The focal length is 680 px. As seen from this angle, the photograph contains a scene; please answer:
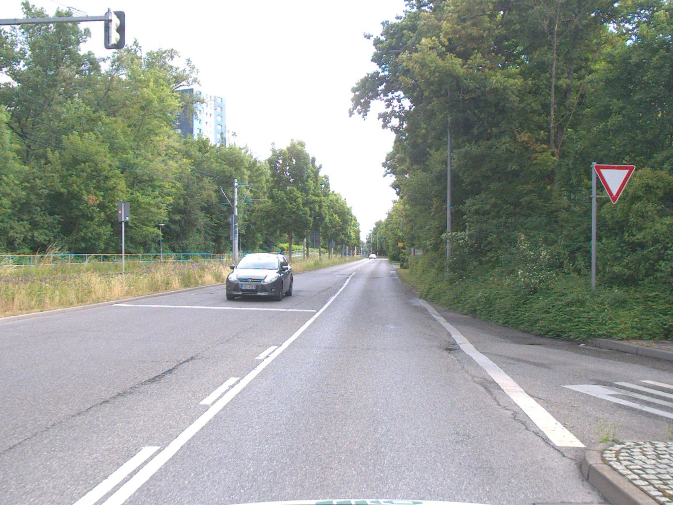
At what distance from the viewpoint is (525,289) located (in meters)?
15.3

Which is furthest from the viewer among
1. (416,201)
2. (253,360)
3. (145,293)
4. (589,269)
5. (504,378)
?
(416,201)

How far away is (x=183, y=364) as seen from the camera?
9.51 metres

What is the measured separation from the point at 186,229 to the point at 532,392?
223 feet

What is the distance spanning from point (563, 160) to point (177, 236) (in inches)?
2428

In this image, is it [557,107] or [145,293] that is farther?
[145,293]

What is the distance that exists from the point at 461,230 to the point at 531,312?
10.3 metres

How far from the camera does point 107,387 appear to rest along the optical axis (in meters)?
7.78

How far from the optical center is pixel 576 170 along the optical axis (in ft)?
52.0

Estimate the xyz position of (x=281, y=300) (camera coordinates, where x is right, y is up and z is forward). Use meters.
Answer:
(-1.77, -1.46, 21.87)

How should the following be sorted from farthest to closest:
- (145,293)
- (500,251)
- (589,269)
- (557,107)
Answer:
(145,293) → (557,107) → (500,251) → (589,269)

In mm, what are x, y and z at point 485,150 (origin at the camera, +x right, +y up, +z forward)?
(4518, 2941, 20555)

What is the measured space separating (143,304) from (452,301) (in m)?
9.33

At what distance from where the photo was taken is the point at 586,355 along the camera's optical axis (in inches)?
443

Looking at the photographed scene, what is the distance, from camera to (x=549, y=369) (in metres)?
9.54

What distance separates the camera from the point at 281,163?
188 feet

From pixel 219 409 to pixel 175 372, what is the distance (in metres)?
2.23

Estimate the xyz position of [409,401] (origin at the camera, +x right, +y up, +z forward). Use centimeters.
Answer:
(78, -152, 726)

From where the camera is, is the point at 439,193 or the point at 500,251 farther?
the point at 439,193

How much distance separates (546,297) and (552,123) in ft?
20.8

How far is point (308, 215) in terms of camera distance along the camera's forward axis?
57.2 m

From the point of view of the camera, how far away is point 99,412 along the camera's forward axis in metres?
6.66

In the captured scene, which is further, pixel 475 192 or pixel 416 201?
pixel 416 201
